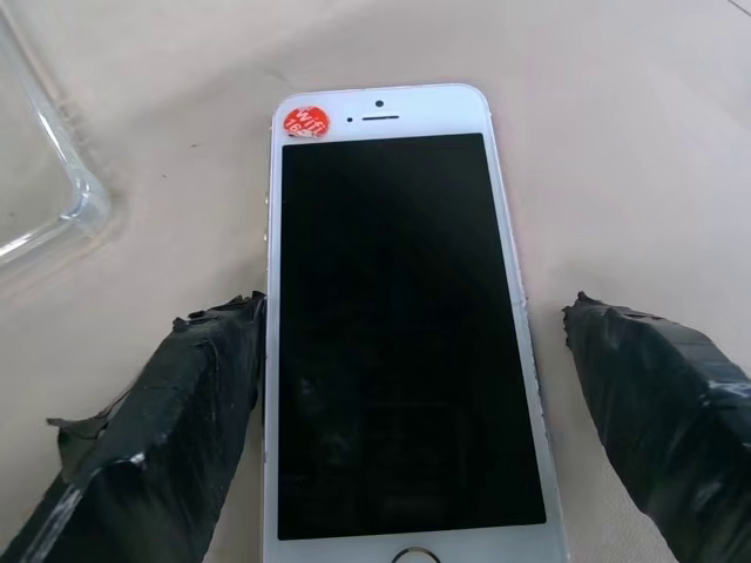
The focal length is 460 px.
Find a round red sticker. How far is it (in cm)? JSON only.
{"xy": [308, 121], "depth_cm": 12.5}
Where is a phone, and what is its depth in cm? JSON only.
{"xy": [399, 330], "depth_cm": 9.7}
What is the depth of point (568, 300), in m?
0.11
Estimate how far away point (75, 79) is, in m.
0.14
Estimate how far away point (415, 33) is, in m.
0.14
